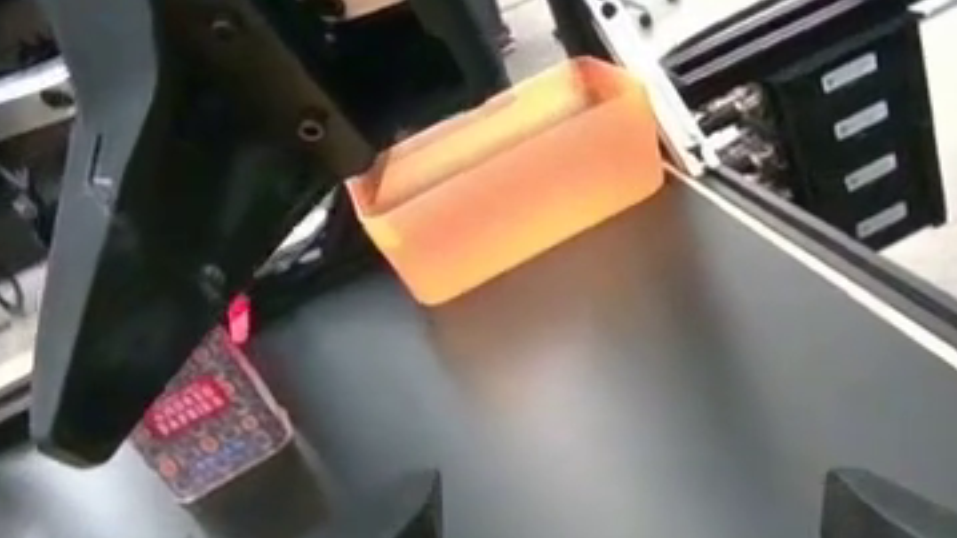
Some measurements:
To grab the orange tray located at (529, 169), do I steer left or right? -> I'm going with left.
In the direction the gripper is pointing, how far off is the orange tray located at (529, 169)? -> About 16.0 inches along the axis.
